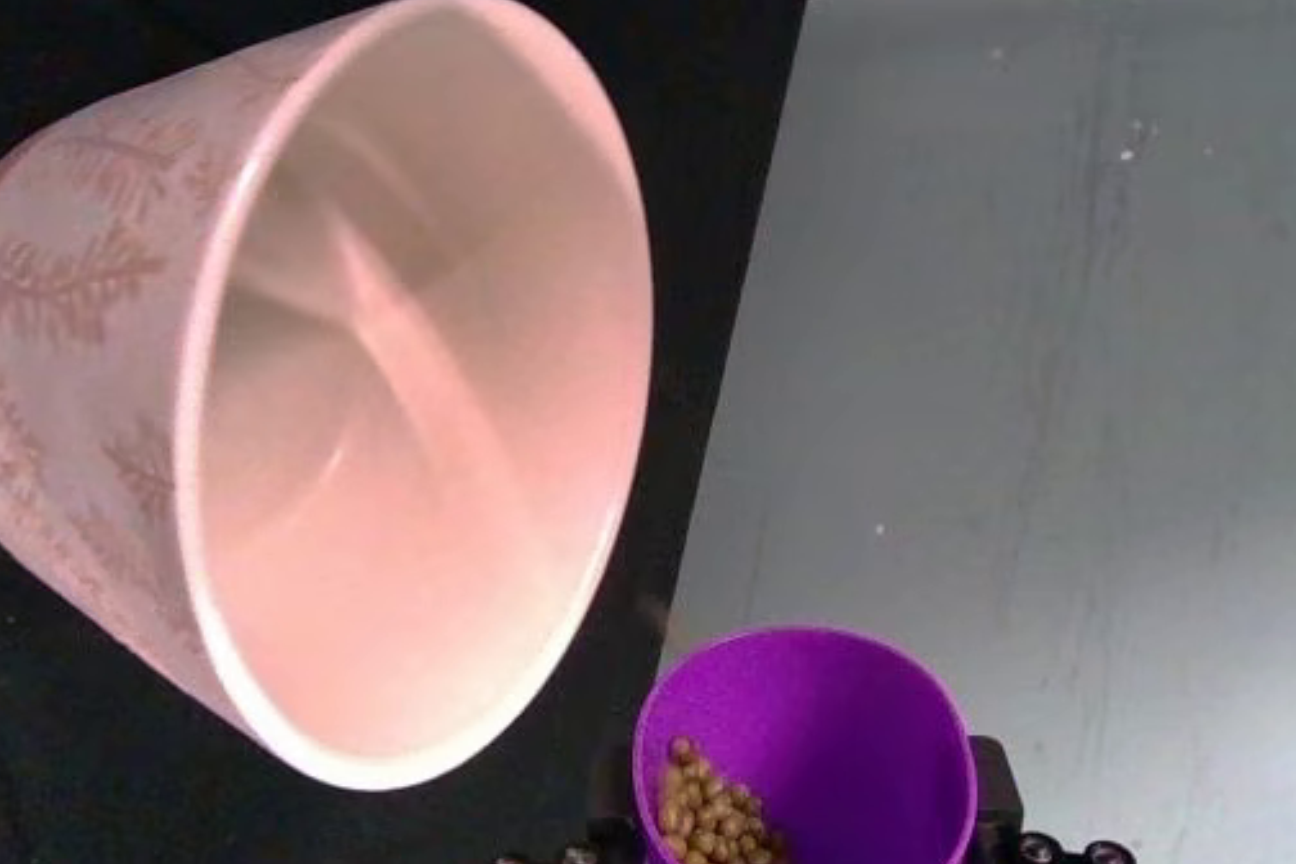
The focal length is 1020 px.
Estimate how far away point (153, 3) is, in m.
0.19
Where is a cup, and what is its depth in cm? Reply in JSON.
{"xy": [286, 330], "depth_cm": 21.1}
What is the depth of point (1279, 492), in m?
0.69
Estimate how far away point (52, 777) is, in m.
0.19
